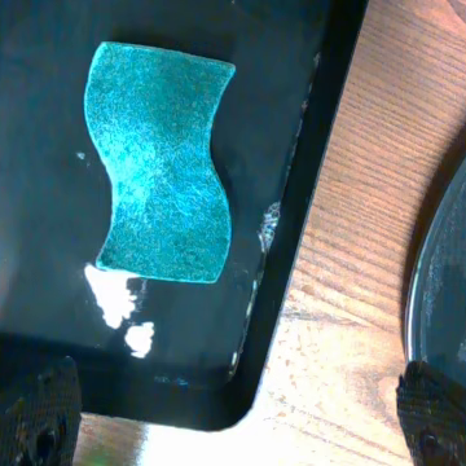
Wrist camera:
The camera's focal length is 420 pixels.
**Question:** If the green sponge slid a bit leftward in the camera's view, would the room between it and the gripper become larger or smaller?
**Answer:** Larger

**Question:** To drag the green sponge toward the middle of the image, which side of it do you hold, left or right?
**Answer:** Right

